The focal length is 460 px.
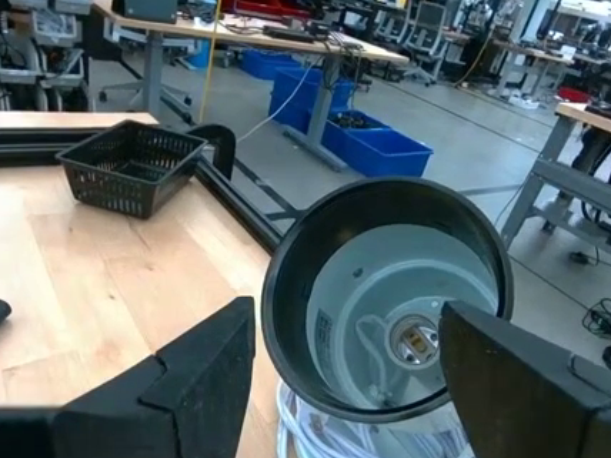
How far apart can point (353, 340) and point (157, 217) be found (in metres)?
0.30

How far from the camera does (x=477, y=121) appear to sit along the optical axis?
15.890 ft

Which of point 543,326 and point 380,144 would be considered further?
point 380,144

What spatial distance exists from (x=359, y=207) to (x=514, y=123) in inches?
211.97

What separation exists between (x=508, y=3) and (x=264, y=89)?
9.732ft

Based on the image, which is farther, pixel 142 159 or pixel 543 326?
pixel 543 326

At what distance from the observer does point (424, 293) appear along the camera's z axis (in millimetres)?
290

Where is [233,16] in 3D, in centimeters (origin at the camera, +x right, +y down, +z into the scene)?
(-39.5, -116.5, 253.3)

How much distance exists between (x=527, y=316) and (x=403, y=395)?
2.06 m

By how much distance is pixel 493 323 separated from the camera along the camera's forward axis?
8.9 centimetres

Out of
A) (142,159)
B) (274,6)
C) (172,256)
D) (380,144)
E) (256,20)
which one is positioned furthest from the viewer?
(274,6)

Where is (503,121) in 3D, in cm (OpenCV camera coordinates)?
(211.2, -114.2, 495.9)

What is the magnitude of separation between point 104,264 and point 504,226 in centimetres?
259.3

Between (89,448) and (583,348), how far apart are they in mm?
2292

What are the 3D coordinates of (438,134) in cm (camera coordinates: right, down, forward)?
(120.4, -84.8, 419.1)

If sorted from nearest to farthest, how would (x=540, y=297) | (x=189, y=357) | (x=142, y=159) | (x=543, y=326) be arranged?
1. (x=189, y=357)
2. (x=142, y=159)
3. (x=543, y=326)
4. (x=540, y=297)

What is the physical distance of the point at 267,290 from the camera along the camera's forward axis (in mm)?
216

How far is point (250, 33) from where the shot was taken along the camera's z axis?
2333 millimetres

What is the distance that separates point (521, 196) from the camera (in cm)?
250.4

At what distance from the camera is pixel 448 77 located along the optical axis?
581.2cm

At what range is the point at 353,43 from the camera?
2.87 m

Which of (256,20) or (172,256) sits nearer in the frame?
(172,256)

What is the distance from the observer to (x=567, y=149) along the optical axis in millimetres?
2479
